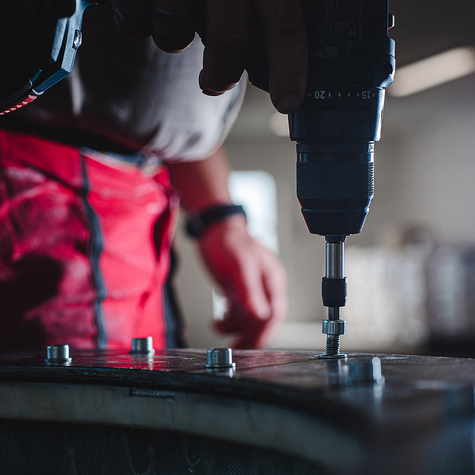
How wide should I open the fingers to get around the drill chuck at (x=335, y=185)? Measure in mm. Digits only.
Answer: 46
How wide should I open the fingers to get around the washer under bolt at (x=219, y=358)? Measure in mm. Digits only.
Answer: 14
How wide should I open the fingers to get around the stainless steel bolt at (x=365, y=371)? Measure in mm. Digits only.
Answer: 12
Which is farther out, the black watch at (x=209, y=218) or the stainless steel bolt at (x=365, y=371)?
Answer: black watch
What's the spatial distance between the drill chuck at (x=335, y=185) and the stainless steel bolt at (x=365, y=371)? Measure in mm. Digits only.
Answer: 118
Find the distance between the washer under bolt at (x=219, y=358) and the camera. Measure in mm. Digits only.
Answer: 437
